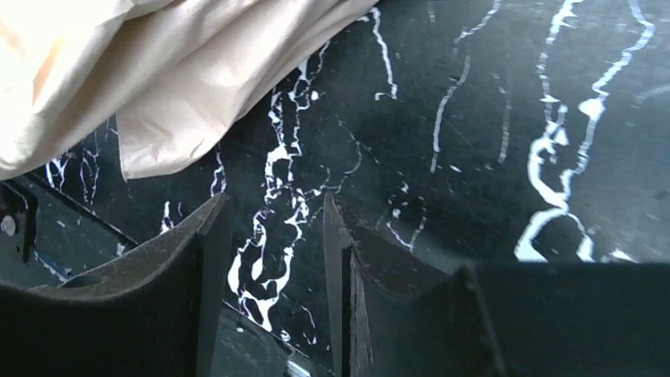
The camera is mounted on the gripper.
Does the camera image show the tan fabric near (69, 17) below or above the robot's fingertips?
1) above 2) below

1

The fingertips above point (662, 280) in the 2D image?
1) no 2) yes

2

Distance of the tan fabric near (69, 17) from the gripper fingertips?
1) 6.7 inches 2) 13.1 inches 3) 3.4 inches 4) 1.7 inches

3

